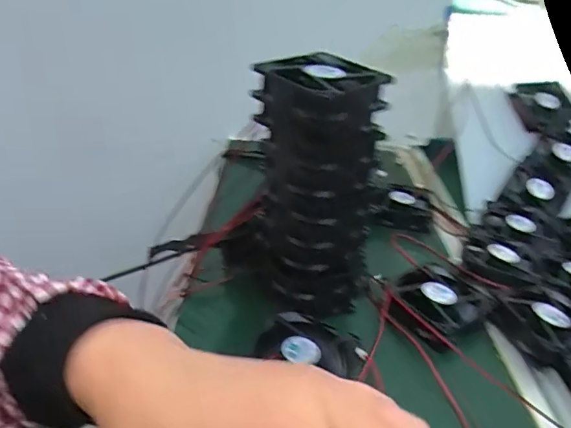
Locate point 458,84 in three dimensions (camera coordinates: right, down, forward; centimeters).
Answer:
(27.8, -20.9, 76.6)

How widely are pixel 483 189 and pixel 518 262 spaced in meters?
0.191

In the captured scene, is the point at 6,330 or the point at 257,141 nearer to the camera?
the point at 6,330

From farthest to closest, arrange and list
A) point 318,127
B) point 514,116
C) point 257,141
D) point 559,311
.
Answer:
point 514,116 > point 559,311 > point 257,141 > point 318,127

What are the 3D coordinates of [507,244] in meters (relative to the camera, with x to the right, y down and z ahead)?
(0.256, 0.035, 0.547)

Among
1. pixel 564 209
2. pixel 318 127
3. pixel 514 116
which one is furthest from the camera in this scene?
pixel 514 116

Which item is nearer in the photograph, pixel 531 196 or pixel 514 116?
pixel 531 196

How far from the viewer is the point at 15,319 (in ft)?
0.768

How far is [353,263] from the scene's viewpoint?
1.460 feet

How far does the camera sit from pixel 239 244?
472mm

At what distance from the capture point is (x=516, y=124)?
2.315 feet

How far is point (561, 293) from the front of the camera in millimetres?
470

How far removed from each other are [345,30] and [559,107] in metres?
0.377

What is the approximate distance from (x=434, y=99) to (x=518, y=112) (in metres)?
0.127

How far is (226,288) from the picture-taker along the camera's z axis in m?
0.467

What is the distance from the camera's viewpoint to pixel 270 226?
0.438 metres

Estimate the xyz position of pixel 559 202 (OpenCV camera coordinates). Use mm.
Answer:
(363, -15, 630)

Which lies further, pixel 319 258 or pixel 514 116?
pixel 514 116

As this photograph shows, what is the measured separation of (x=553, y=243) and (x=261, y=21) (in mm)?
465

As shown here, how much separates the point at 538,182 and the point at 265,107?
429 mm

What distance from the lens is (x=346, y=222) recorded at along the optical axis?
41.3cm

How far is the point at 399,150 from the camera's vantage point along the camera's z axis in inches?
31.93

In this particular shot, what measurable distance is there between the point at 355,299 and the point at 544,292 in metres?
0.189
